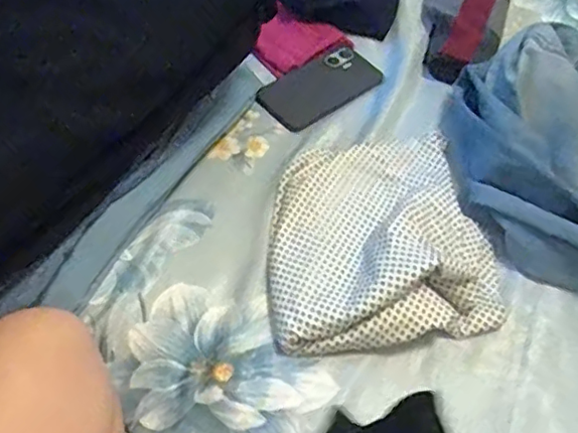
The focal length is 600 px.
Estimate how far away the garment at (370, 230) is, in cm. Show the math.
Edge pixels: (266, 265), (497, 265)
Actual span across the view ≈ 23.7 cm
Span in pixels = 497 − 266 = 231 px
Depth = focal length × actual span / span in pixels = 600 × 23.7 / 231 = 61.6 cm
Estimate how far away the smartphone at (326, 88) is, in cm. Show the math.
Edge pixels: (271, 115), (366, 59)
Actual span across the view ≈ 14.1 cm
Span in pixels = √((366 − 271)² + (115 − 59)²) = 110 px
Depth = focal length × actual span / span in pixels = 600 × 14.1 / 110 = 76.9 cm
